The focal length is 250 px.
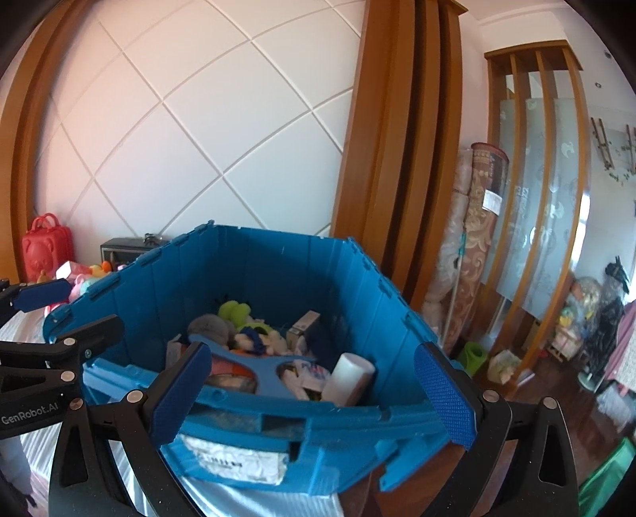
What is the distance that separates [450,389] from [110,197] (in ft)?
3.649

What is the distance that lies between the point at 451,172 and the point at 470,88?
25.60 inches

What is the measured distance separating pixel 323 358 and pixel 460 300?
85.6cm

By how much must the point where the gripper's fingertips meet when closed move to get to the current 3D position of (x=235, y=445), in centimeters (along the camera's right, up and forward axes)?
(-6.1, -9.8, 1.9)

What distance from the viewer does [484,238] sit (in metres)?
0.931

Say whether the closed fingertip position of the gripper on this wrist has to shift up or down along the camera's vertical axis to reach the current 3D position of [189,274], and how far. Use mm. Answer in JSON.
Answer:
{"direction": "up", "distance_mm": 30}

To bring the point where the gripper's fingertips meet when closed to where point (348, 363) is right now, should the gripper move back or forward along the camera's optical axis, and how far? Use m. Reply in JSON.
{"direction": "forward", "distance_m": 0.166}

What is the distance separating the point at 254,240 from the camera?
0.647m

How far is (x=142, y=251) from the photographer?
69.1 centimetres

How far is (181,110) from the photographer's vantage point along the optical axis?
0.662 m

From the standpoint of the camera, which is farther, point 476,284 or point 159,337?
point 476,284

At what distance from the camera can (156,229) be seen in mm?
800

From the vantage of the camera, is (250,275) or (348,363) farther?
(250,275)

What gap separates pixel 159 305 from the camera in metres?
0.349

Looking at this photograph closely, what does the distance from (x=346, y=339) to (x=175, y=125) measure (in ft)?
2.973

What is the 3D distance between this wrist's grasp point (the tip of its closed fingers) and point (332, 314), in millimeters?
509

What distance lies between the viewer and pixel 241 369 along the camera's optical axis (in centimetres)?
38.2

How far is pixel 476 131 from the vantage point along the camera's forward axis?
94.9 cm

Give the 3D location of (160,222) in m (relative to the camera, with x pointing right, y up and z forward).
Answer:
(-0.583, 0.186, 0.797)

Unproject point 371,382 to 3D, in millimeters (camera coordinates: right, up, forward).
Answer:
(81, -154, 310)

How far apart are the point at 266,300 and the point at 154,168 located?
654mm

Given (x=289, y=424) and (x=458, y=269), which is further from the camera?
(x=458, y=269)

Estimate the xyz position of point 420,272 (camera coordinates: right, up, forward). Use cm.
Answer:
(45.2, -0.5, 96.8)

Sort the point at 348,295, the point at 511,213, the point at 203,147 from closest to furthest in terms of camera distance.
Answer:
the point at 348,295 → the point at 203,147 → the point at 511,213

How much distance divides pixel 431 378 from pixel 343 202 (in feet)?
2.608

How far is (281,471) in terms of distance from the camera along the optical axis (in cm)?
20.5

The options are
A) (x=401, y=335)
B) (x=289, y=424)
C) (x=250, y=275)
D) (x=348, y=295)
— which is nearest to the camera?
(x=289, y=424)
